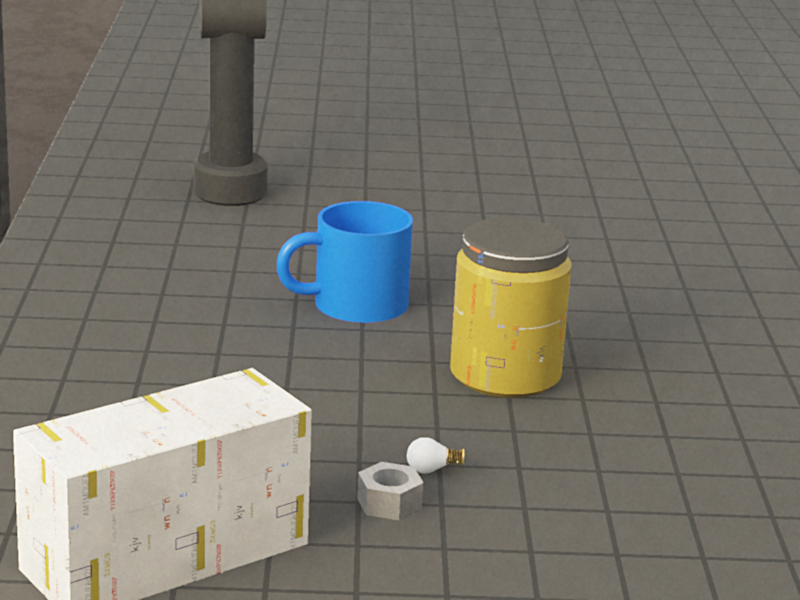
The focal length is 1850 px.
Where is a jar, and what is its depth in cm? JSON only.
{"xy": [510, 307], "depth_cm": 135.9}
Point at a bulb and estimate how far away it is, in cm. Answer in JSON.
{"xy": [431, 455], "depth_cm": 126.8}
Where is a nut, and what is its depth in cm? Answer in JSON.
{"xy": [390, 491], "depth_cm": 121.4}
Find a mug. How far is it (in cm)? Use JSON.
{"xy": [356, 261], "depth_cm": 148.9}
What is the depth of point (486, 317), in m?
1.368
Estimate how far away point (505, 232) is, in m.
1.388
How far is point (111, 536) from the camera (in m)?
1.089
